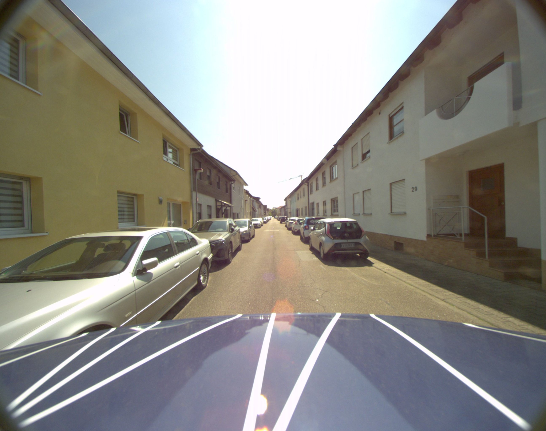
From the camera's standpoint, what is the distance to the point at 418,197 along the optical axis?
6.34m

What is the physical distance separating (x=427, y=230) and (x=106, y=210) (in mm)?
9625

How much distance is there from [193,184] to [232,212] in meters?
10.6

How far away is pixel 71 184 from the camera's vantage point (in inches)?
177

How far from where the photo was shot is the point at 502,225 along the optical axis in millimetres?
5141

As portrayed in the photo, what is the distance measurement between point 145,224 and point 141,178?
1.68 metres

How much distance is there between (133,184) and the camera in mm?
6501

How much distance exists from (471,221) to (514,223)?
1159mm

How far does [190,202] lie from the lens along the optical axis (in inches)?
427

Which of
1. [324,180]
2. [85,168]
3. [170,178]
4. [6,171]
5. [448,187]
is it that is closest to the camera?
[6,171]

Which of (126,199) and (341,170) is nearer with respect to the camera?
(126,199)

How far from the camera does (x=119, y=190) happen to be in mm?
5922

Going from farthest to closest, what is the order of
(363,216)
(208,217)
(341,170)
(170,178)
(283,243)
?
(208,217) > (341,170) > (283,243) > (363,216) > (170,178)

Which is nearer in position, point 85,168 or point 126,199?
point 85,168

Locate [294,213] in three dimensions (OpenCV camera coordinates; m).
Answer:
(4.71, -1.04, 43.87)

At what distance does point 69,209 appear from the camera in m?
4.45

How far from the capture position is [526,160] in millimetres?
4520

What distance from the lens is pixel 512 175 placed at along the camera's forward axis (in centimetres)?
479

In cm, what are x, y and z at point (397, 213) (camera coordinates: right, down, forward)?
(487, -17, 757)

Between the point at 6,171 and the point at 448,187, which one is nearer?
the point at 6,171

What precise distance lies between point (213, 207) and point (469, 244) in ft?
47.5

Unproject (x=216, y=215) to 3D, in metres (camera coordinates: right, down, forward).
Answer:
(-4.82, -0.15, 16.04)

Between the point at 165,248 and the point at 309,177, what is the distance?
68.8 feet
